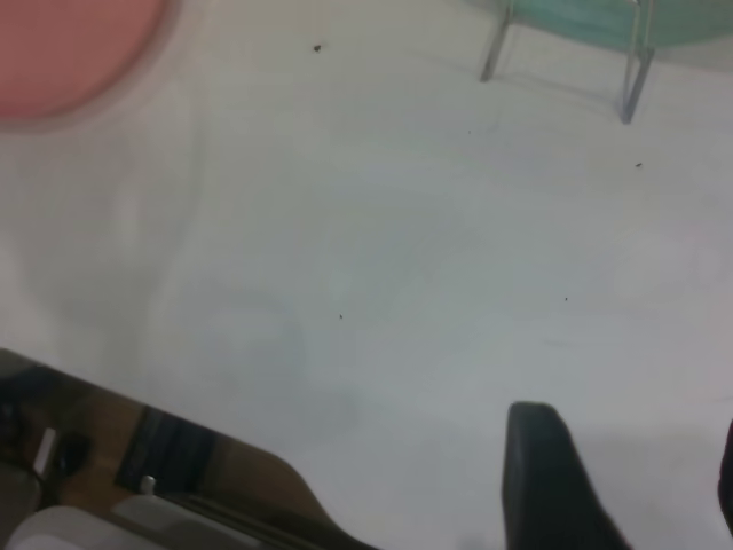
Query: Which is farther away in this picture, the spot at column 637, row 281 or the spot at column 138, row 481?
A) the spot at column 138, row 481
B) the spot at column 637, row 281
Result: A) the spot at column 138, row 481
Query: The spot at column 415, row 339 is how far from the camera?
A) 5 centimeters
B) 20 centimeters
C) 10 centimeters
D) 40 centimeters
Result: D) 40 centimeters
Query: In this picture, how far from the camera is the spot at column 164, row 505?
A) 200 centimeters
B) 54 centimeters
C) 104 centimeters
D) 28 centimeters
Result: C) 104 centimeters
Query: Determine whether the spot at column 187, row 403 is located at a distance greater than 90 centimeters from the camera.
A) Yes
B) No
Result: B) No
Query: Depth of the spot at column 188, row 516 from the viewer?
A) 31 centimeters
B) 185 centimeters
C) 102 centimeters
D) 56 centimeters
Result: C) 102 centimeters
